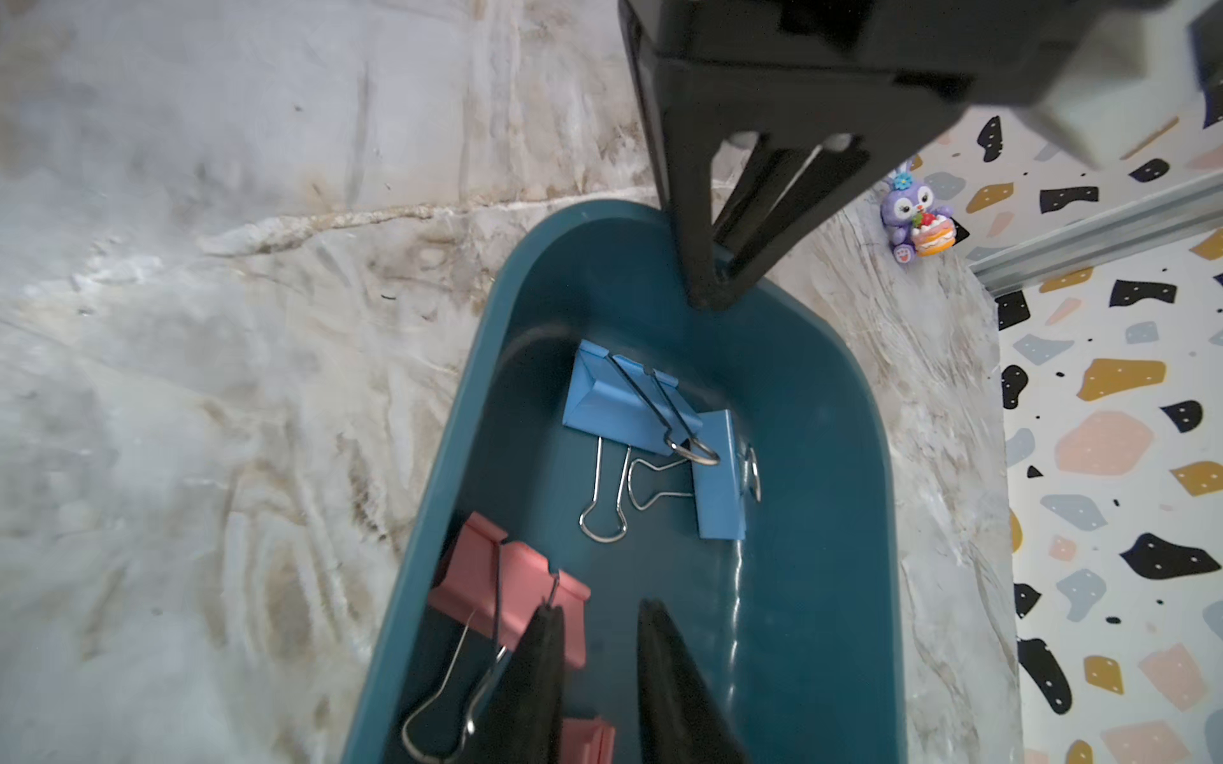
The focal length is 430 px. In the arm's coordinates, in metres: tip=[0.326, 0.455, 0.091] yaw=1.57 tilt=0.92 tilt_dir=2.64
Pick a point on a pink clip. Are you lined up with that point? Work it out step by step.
Pink clip: pixel (465, 595)
Where the gripper would land, going straight down: (525, 596)
Error right in the image ≈ -0.019 m
Error up in the image ≈ 0.002 m
Image right, in the arm's axes = (cos(yaw), sin(yaw)) = (cos(1.57), sin(1.57)) = (0.001, 1.000)
Image up, in the arm's axes = (-sin(yaw), cos(yaw)) = (-1.000, 0.001)
Move = error right × image right + error up × image up = -0.019 × (0.001, 1.000) + 0.002 × (-1.000, 0.001) = (-0.002, -0.019) m
Goal = tip + move = (0.326, 0.455) + (-0.002, -0.019) = (0.324, 0.436) m
Length of the move = √((-0.002)² + (-0.019)²) = 0.019 m
Lined up (within 0.02 m)? 0.019 < 0.02, so yes
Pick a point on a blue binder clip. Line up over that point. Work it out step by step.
Blue binder clip: pixel (626, 404)
Where the gripper would land, going straight down: (525, 596)
Error right in the image ≈ 0.032 m
Error up in the image ≈ 0.059 m
Image right, in the arm's axes = (cos(yaw), sin(yaw)) = (cos(1.57), sin(1.57)) = (0.001, 1.000)
Image up, in the arm's axes = (-sin(yaw), cos(yaw)) = (-1.000, 0.001)
Move = error right × image right + error up × image up = 0.032 × (0.001, 1.000) + 0.059 × (-1.000, 0.001) = (-0.059, 0.032) m
Goal = tip + move = (0.326, 0.455) + (-0.059, 0.032) = (0.267, 0.487) m
Length of the move = √((-0.059)² + 0.032²) = 0.067 m
Lined up before the move (within 0.02 m)? 0.067 ≥ 0.02, so no
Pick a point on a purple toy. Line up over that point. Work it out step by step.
Purple toy: pixel (911, 200)
Where the gripper would land, going straight down: (525, 596)
Error right in the image ≈ 0.306 m
Error up in the image ≈ 0.255 m
Image right, in the arm's axes = (cos(yaw), sin(yaw)) = (cos(1.57), sin(1.57)) = (0.001, 1.000)
Image up, in the arm's axes = (-sin(yaw), cos(yaw)) = (-1.000, 0.001)
Move = error right × image right + error up × image up = 0.306 × (0.001, 1.000) + 0.255 × (-1.000, 0.001) = (-0.255, 0.306) m
Goal = tip + move = (0.326, 0.455) + (-0.255, 0.306) = (0.071, 0.761) m
Length of the move = √((-0.255)² + 0.306²) = 0.398 m
Lined up before the move (within 0.02 m)? 0.398 ≥ 0.02, so no
